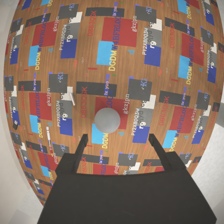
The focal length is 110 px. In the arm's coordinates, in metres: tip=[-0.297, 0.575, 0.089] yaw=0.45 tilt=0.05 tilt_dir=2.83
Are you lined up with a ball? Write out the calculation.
Ball: at (107, 120)
Where the gripper would land: (118, 122)
Error right in the picture: about -0.022 m
Error up in the picture: about 0.008 m
Picture right, in the arm's axes = (cos(yaw), sin(yaw)) = (cos(0.45), sin(0.45)) = (0.900, 0.435)
Picture up, in the arm's axes = (-sin(yaw), cos(yaw)) = (-0.435, 0.900)
Move = error right * picture right + error up * picture up = -0.022 * (0.900, 0.435) + 0.008 * (-0.435, 0.900) = (-0.023, -0.002) m
New position = tip + move = (-0.297, 0.575) + (-0.023, -0.002) = (-0.320, 0.573) m
Length of the move = sqrt((-0.023)^2 + (-0.002)^2) = 0.023 m
Lined up (within 0.02 m)? 0.023 >= 0.02, so no
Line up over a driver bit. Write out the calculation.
Driver bit: at (72, 99)
Where the gripper would land: (118, 122)
Error right in the picture: about -0.109 m
Error up in the picture: about 0.041 m
Picture right, in the arm's axes = (cos(yaw), sin(yaw)) = (cos(0.45), sin(0.45)) = (0.900, 0.435)
Picture up, in the arm's axes = (-sin(yaw), cos(yaw)) = (-0.435, 0.900)
Move = error right * picture right + error up * picture up = -0.109 * (0.900, 0.435) + 0.041 * (-0.435, 0.900) = (-0.116, -0.011) m
New position = tip + move = (-0.297, 0.575) + (-0.116, -0.011) = (-0.413, 0.564) m
Length of the move = sqrt((-0.116)^2 + (-0.011)^2) = 0.117 m
Lined up before moving (within 0.02 m)? 0.117 >= 0.02, so no
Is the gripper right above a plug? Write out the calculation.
Plug: at (15, 125)
Where the gripper would land: (118, 122)
Error right in the picture: about -0.339 m
Error up in the picture: about -0.040 m
Picture right, in the arm's axes = (cos(yaw), sin(yaw)) = (cos(0.45), sin(0.45)) = (0.900, 0.435)
Picture up, in the arm's axes = (-sin(yaw), cos(yaw)) = (-0.435, 0.900)
Move = error right * picture right + error up * picture up = -0.339 * (0.900, 0.435) + (-0.040) * (-0.435, 0.900) = (-0.288, -0.183) m
New position = tip + move = (-0.297, 0.575) + (-0.288, -0.183) = (-0.585, 0.392) m
Length of the move = sqrt((-0.288)^2 + (-0.183)^2) = 0.341 m
Lined up (within 0.02 m)? 0.341 >= 0.02, so no
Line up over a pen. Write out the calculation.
Pen: at (49, 140)
Where the gripper would land: (118, 122)
Error right in the picture: about -0.198 m
Error up in the picture: about -0.078 m
Picture right, in the arm's axes = (cos(yaw), sin(yaw)) = (cos(0.45), sin(0.45)) = (0.900, 0.435)
Picture up, in the arm's axes = (-sin(yaw), cos(yaw)) = (-0.435, 0.900)
Move = error right * picture right + error up * picture up = -0.198 * (0.900, 0.435) + (-0.078) * (-0.435, 0.900) = (-0.144, -0.156) m
New position = tip + move = (-0.297, 0.575) + (-0.144, -0.156) = (-0.441, 0.419) m
Length of the move = sqrt((-0.144)^2 + (-0.156)^2) = 0.212 m
Lined up before moving (within 0.02 m)? 0.212 >= 0.02, so no
